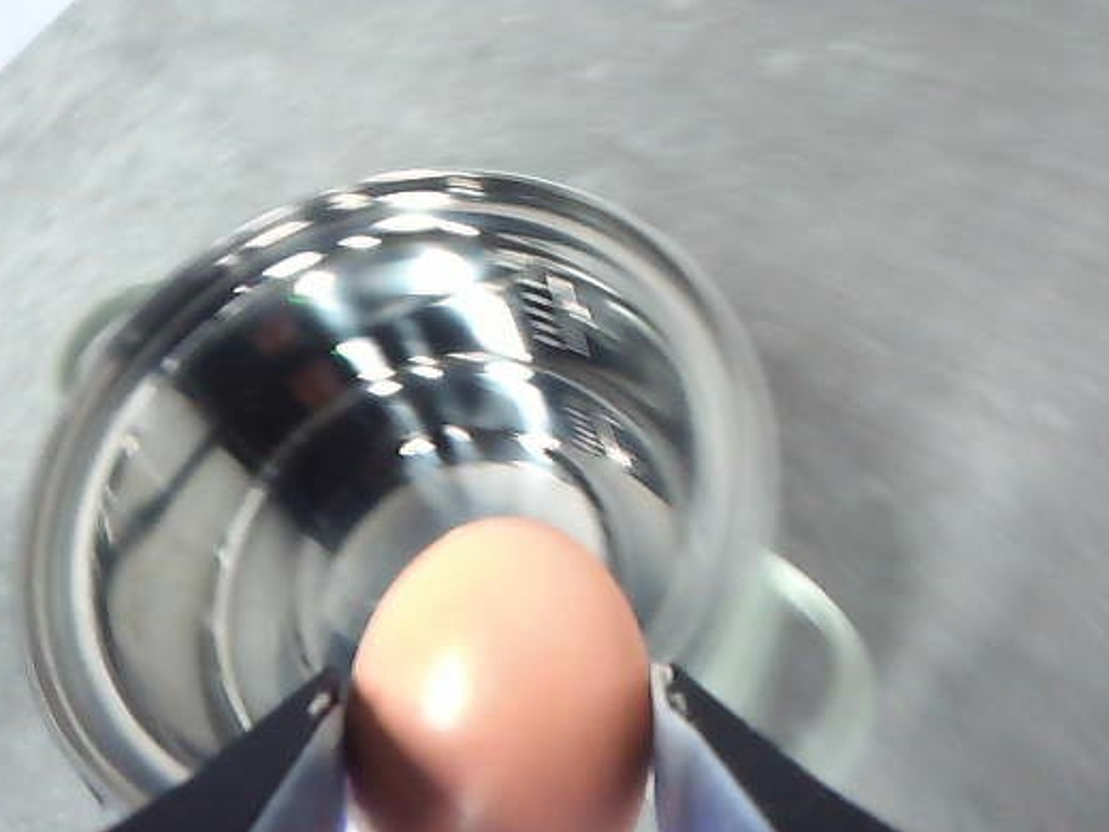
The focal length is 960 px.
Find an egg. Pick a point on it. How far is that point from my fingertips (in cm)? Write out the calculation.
Where the fingertips would meet: pixel (500, 692), depth ≈ 13.4 cm
Egg: pixel (500, 670), depth ≈ 11.1 cm
Forward = object depth − fingertip depth = 11.1 − 13.4 = -2.3 cm
Right of the fingertips ≈ 0.0 cm
Down from the fingertips ≈ -0.7 cm
Straight-line distance = √(forward² + right² + down²) = √((-2.3)² + 0.0² + (-0.7)²) = 2.4 cm
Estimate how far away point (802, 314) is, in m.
0.44
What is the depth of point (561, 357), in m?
0.36
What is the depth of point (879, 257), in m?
0.45
